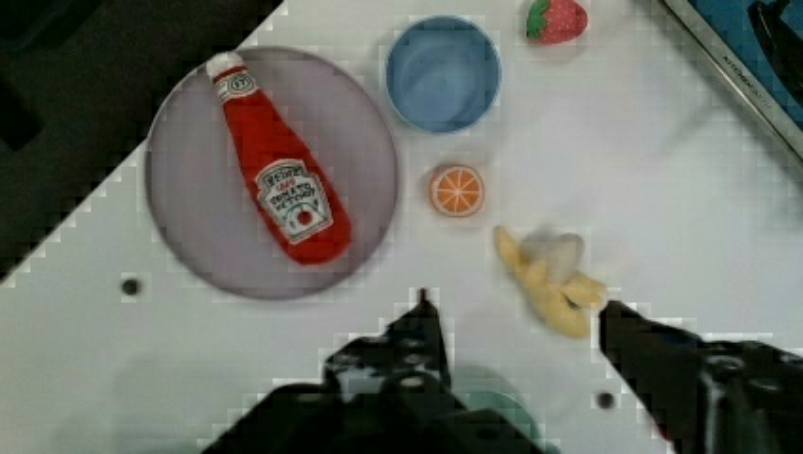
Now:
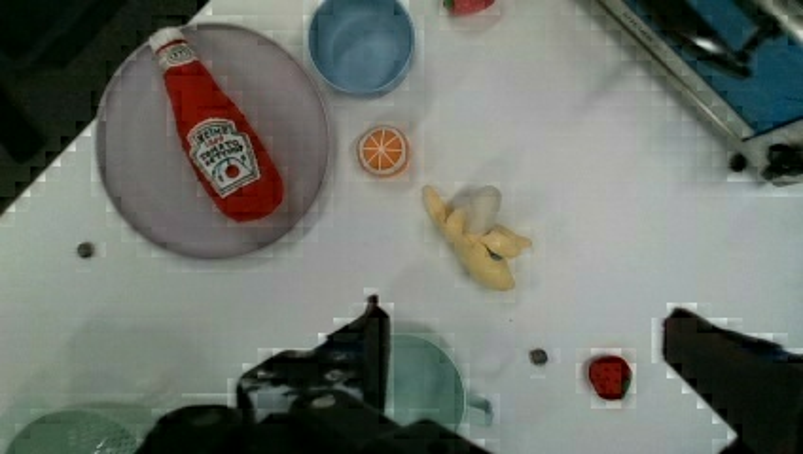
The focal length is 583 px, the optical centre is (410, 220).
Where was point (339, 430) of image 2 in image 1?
on the gripper
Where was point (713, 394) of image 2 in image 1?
on the gripper
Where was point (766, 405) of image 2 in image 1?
on the gripper
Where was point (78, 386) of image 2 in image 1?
out of view
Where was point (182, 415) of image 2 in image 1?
on the gripper
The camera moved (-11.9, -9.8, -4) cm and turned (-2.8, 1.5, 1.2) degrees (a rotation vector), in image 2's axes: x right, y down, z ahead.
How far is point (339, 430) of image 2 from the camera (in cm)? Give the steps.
In image 1: it moves with the camera, so can't triangulate
Depth by eye ≈ 9.4 cm
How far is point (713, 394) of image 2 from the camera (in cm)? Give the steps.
In image 1: it moves with the camera, so can't triangulate
Depth by eye ≈ 14.5 cm
